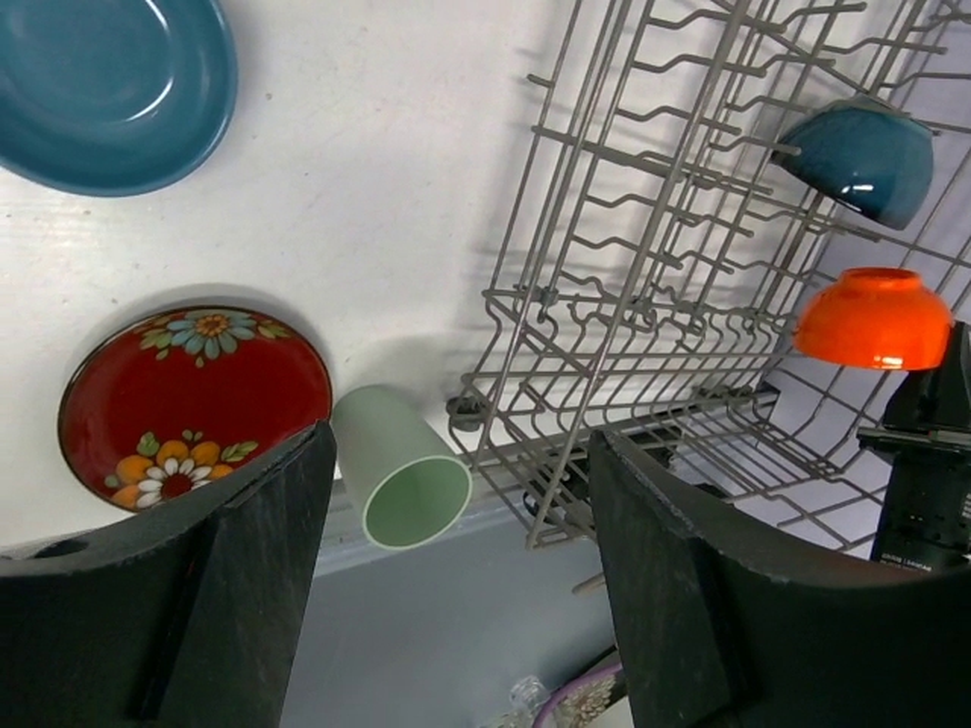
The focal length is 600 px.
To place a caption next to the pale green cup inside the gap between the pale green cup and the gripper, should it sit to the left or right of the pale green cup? right
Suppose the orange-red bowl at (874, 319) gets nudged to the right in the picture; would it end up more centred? no
